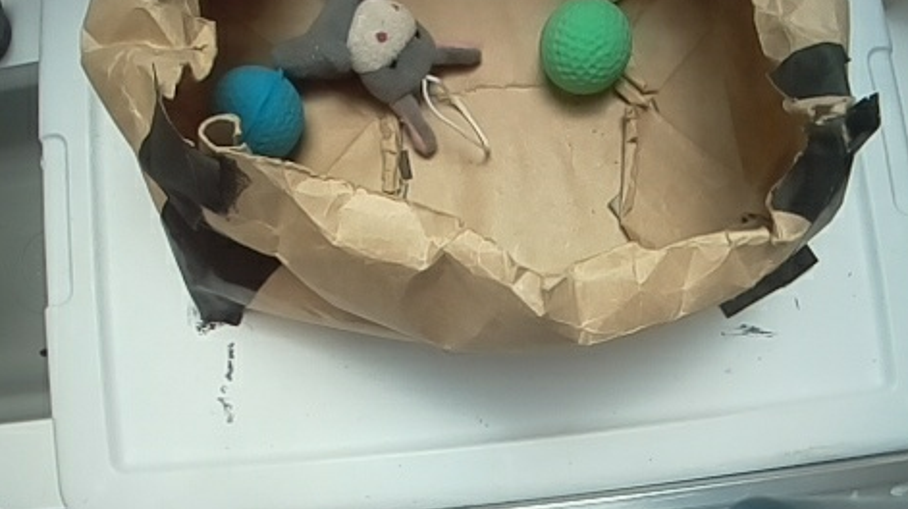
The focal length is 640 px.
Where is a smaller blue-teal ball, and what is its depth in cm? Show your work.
Position in the image: (259, 107)
Edges: (232, 71), (296, 143)
Size in pixels = sqrt((296 - 232)^2 + (143 - 71)^2) = 96 px
Physical size: about 3.9 cm
Distance = focal length * physical size / size in pixels = 640 * 3.9 / 96 = 26.0 cm
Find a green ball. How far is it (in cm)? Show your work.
Position in the image: (588, 47)
Edges: (540, 44), (631, 44)
Size in pixels = 631 - 540 = 91 px
Physical size: about 3.9 cm
Distance = focal length * physical size / size in pixels = 640 * 3.9 / 91 = 27.4 cm
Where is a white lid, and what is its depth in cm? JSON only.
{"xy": [438, 423], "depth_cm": 27.8}
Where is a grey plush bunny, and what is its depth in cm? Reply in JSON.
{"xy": [363, 37], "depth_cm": 26.1}
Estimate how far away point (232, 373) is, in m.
0.282
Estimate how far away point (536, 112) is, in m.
0.293
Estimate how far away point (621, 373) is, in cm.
27.7
